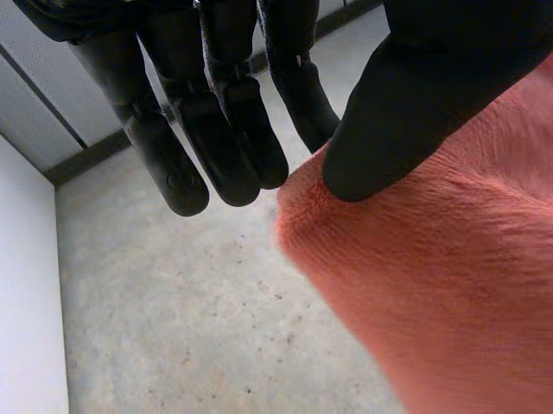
1. The spot at (x=189, y=327) closer than 43 cm to the lens?
[1] No
[2] Yes
[1]
2. How far away does the spot at (x=286, y=373) sit from the point where this was shot?
[1] 26 cm
[2] 6 cm
[3] 55 cm
[4] 12 cm
[3]
3. How much deeper does the spot at (x=45, y=140) sit in the image than the spot at (x=208, y=330)?
[1] 49 cm
[2] 13 cm
[3] 25 cm
[1]
4. Give me the depth of the spot at (x=64, y=59).
[1] 105 cm
[2] 48 cm
[1]
5. What's the z-distance of the spot at (x=5, y=91) from the camera?
[1] 45 cm
[2] 30 cm
[3] 102 cm
[4] 68 cm
[3]
6. What depth does the camera see the spot at (x=146, y=186) at?
[1] 192 cm
[2] 58 cm
[3] 106 cm
[4] 32 cm
[3]
7. Based on this photo, what's the distance between the spot at (x=64, y=59) and the spot at (x=286, y=373)?
[1] 112 cm
[2] 28 cm
[3] 14 cm
[4] 56 cm
[1]
